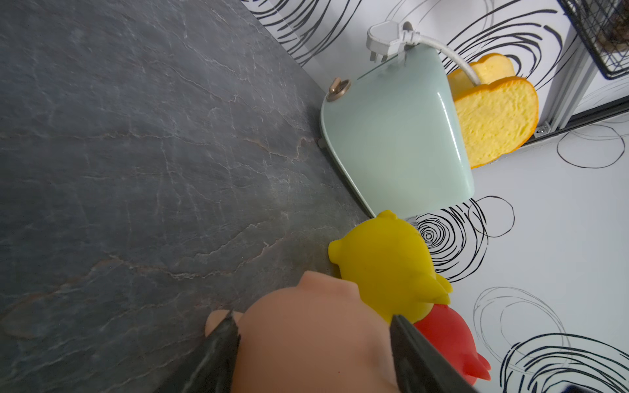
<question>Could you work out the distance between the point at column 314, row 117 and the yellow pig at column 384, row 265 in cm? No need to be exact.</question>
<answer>22</answer>
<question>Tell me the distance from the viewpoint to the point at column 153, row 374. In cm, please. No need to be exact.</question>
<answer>11</answer>
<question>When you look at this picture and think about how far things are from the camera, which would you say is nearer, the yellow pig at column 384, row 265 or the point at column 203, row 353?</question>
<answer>point at column 203, row 353</answer>
